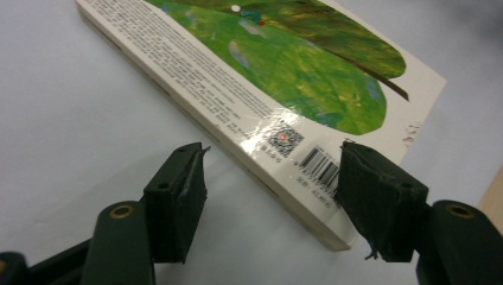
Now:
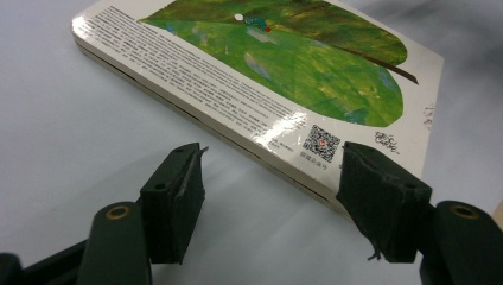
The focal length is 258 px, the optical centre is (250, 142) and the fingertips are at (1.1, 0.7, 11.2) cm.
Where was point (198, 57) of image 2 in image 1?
[183, 38]
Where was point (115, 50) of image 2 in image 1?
[107, 19]
